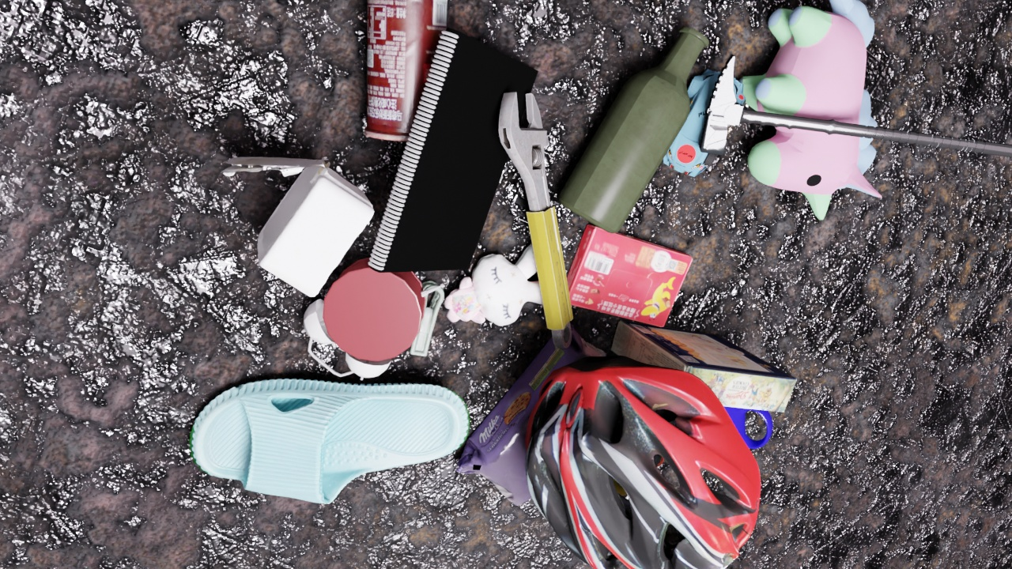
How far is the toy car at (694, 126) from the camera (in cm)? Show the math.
Opposite edges: (720, 72), (672, 168)
True size ≈ 11.1 cm
Size in pixels = sqrt((720 - 672)^2 + (168 - 72)^2) = 107 px
Focal length ≈ 730 px
Distance from the camera = focal length * true size / size in pixels = 730 * 11.1 / 107 = 75.7 cm
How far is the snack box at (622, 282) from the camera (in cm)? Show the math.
Opposite edges: (572, 262), (678, 294)
True size ≈ 12.3 cm
Size in pixels = sqrt((678 - 572)^2 + (294 - 262)^2) = 111 px
Distance from the camera = focal length * true size / size in pixels = 730 * 12.3 / 111 = 80.9 cm
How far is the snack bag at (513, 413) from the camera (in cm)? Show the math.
Opposite edges: (574, 329), (493, 484)
True size ≈ 19.6 cm
Size in pixels = sqrt((574 - 493)^2 + (484 - 329)^2) = 175 px
Distance from the camera = focal length * true size / size in pixels = 730 * 19.6 / 175 = 81.8 cm
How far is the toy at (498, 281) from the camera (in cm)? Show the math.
Opposite edges: (444, 301), (541, 301)
True size ≈ 10.1 cm
Size in pixels = 541 - 444 = 97 px
Distance from the camera = focal length * true size / size in pixels = 730 * 10.1 / 97 = 76.0 cm
